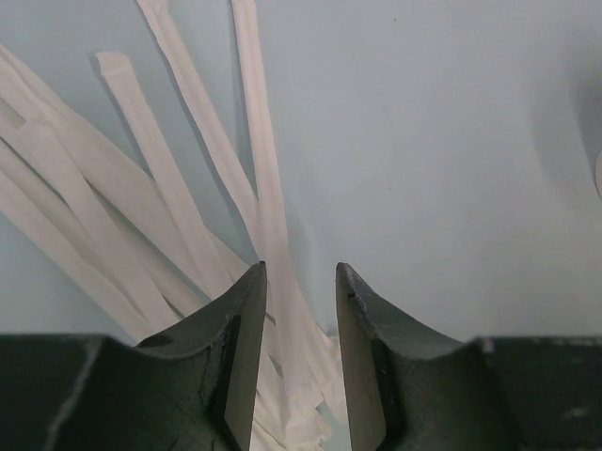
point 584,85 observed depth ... 252 mm
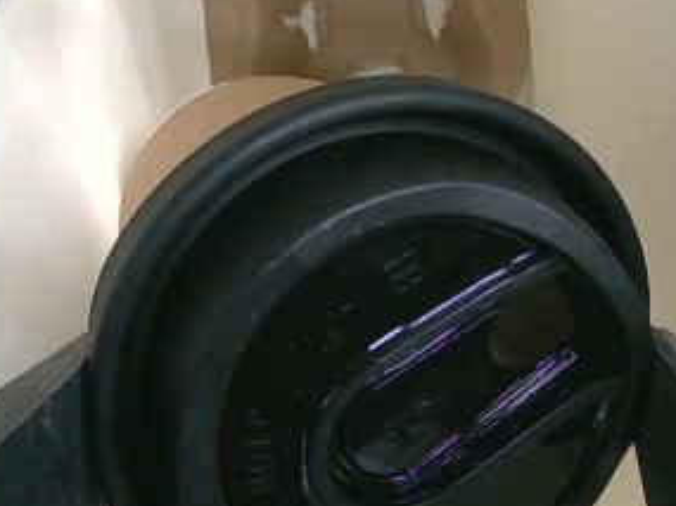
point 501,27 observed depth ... 301 mm
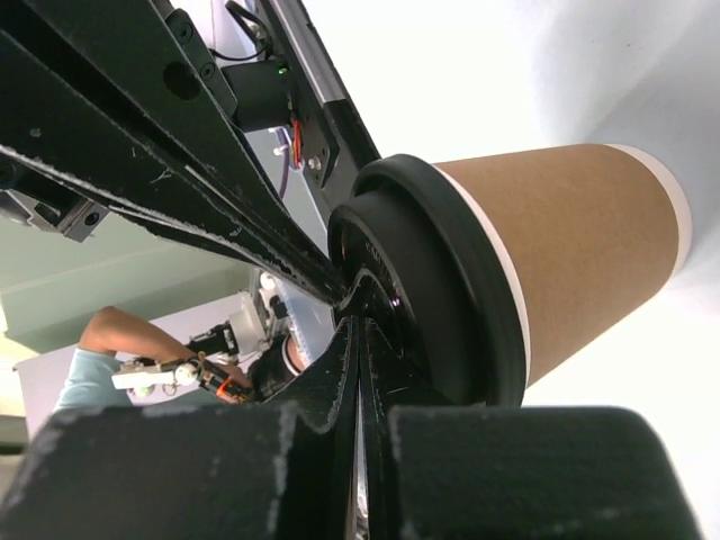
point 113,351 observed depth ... 1046 mm
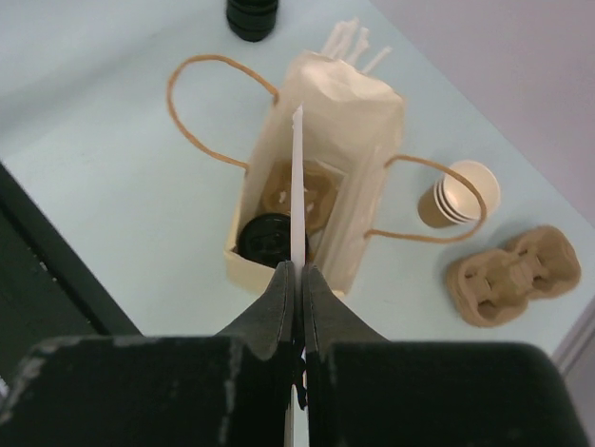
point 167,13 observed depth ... 661 mm
